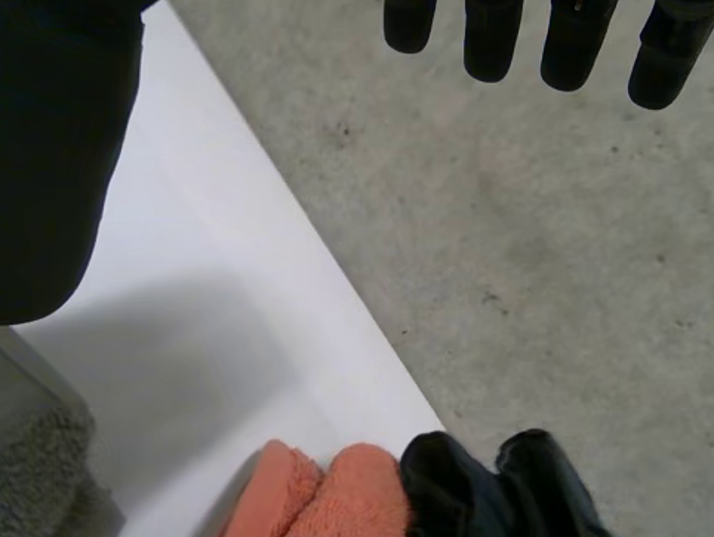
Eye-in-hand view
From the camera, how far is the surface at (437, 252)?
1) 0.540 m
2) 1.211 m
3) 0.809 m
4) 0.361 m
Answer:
1
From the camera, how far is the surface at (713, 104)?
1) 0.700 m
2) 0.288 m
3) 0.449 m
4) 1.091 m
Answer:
3
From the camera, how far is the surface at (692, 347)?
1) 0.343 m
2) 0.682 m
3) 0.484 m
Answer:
3
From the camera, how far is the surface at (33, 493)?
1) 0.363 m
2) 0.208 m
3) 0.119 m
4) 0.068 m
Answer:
2
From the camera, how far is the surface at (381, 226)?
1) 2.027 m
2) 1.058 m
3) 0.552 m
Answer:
3
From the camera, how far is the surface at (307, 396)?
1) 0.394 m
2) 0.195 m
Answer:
1
